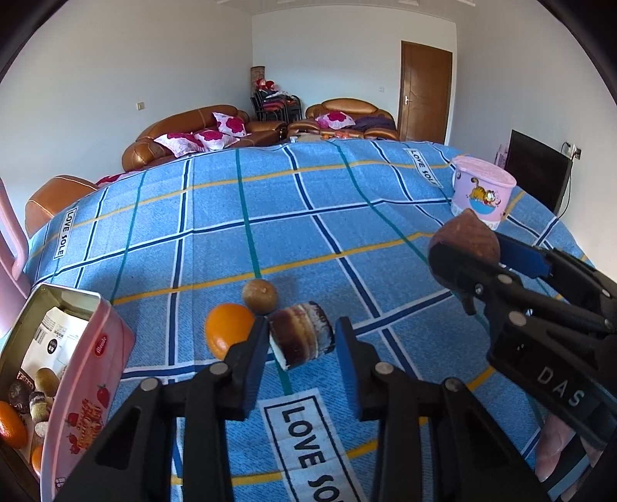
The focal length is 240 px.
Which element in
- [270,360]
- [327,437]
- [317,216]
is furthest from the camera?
[317,216]

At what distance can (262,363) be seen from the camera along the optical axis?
0.312 feet

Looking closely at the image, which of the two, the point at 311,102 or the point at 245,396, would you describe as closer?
the point at 245,396

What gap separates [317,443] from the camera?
0.340 ft

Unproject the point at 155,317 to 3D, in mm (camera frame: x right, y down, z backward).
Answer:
(-122, 45, -167)

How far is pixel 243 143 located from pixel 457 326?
2646mm

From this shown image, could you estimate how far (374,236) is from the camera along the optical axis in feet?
0.791

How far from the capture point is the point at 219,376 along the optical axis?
0.233 ft

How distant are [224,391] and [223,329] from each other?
0.067 metres

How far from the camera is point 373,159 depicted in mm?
330

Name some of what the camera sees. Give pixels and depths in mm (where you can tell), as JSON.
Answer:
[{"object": "pink tin", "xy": [87, 390]}, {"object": "small brown kiwi-like fruit", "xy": [259, 296], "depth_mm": 163}]

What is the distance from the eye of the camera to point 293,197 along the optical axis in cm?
29.0

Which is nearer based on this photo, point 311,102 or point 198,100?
point 198,100

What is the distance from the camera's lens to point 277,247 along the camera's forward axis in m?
0.230

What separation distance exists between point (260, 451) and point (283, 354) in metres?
0.061

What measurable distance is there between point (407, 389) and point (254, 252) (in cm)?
18.7

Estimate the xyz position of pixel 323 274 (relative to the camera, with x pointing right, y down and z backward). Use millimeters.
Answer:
(18, 9, -203)

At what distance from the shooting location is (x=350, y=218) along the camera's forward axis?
267 millimetres
